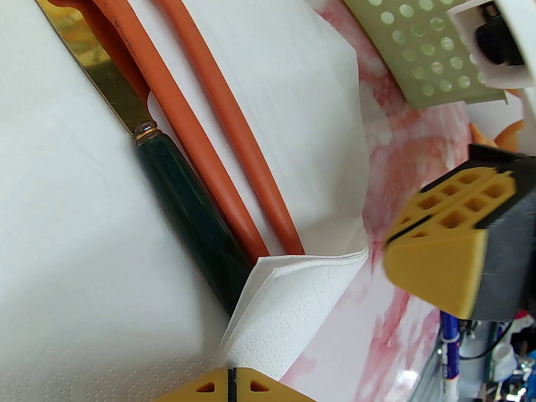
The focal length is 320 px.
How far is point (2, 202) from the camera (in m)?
0.06
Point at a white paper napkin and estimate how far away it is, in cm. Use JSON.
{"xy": [75, 310], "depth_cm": 7.0}
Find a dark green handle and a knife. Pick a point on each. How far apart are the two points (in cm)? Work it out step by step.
Dark green handle: pixel (221, 259), depth ≈ 8.9 cm
Knife: pixel (79, 22), depth ≈ 7.0 cm
Difference in the image plane ≈ 7.9 cm
Depth difference = 8.9 − 7.0 = 1.9 cm
Distance = √(difference in the image plane² + depth difference²) = √(7.9² + 1.9²) = 8.1 cm
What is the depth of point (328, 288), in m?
0.10
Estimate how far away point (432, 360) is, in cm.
22.6
